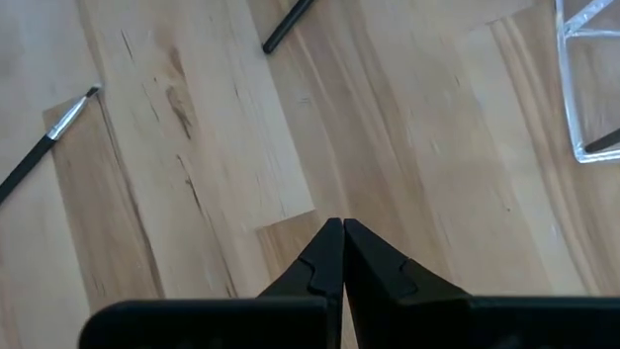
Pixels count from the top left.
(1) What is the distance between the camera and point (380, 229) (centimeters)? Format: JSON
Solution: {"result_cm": 14.8}
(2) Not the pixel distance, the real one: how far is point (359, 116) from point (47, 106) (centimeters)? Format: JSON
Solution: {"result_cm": 17.4}
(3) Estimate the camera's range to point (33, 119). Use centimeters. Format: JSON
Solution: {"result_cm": 18.3}
